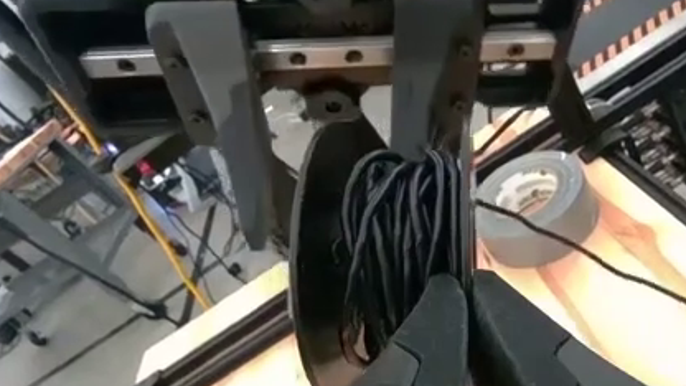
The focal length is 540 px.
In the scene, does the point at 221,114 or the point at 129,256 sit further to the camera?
the point at 129,256

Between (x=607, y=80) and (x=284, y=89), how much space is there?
23.78 inches

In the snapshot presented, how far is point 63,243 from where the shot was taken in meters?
2.644

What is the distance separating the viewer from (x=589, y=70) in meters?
2.089

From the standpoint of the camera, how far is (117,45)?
0.193 metres

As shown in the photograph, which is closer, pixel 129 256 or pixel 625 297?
pixel 625 297

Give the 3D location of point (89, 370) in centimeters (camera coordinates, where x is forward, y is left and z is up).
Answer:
(291.3, 127.4, -90.7)

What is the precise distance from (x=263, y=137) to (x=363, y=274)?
2.41 inches

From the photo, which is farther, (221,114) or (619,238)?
(619,238)

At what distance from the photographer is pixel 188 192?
8.071ft

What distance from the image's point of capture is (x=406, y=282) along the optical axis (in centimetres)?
11.5

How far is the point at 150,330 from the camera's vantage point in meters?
2.834

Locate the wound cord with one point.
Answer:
[391, 236]

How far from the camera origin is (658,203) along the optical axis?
0.504 m

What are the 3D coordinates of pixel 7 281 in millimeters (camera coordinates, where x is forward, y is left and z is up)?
(3450, 1958, -525)

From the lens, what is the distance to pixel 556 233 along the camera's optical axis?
519 millimetres

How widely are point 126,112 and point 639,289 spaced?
435 millimetres

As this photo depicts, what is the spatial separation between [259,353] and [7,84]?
14.452 ft
